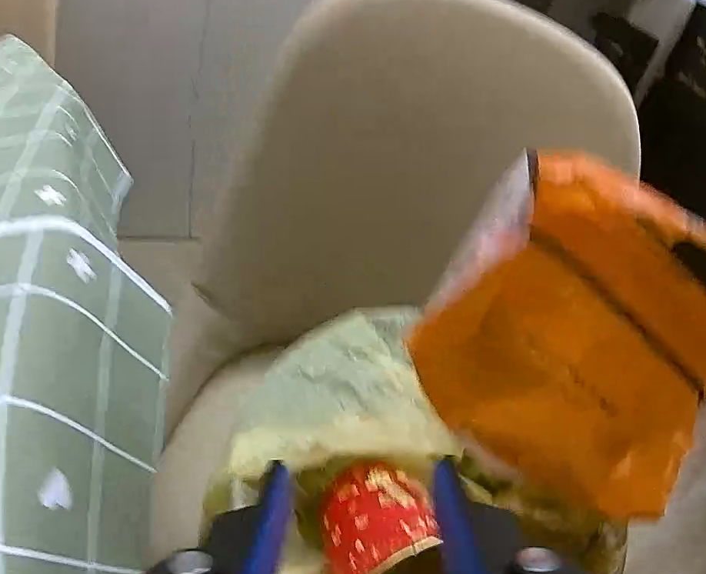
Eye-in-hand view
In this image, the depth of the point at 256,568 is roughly 0.07 m.
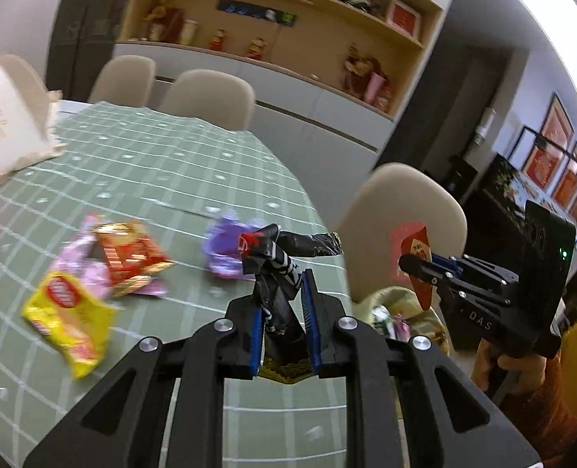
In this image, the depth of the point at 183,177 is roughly 0.38 m.
